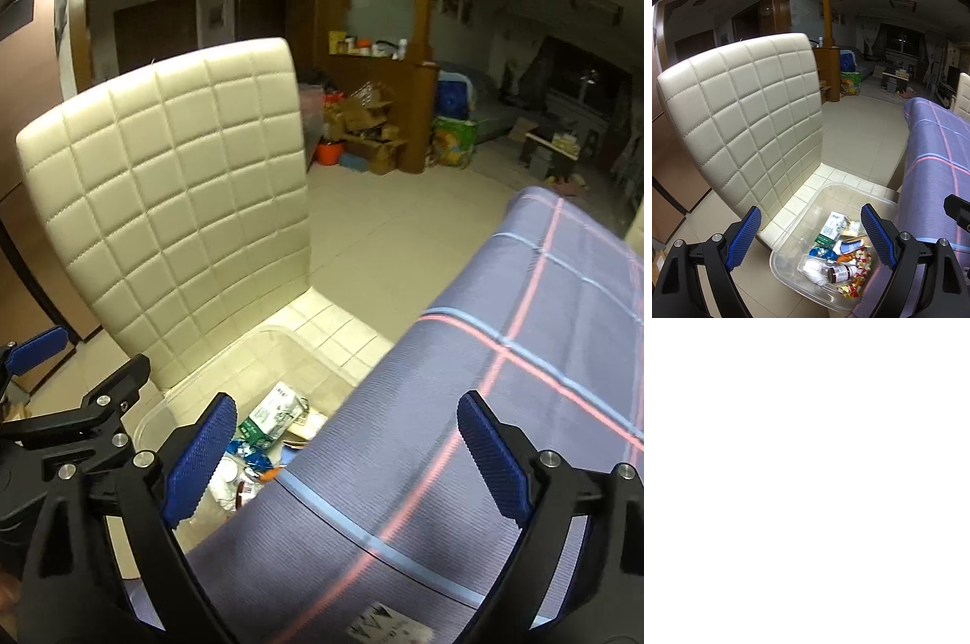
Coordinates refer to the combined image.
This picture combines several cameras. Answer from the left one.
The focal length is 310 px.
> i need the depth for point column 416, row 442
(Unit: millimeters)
~167 millimeters
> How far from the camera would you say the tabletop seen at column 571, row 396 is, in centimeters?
~17.3 centimeters
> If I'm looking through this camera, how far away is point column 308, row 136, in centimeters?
~183.0 centimeters
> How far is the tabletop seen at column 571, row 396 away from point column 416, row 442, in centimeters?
~13.6 centimeters
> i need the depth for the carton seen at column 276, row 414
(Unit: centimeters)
~43.0 centimeters
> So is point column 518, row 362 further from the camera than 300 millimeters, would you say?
No
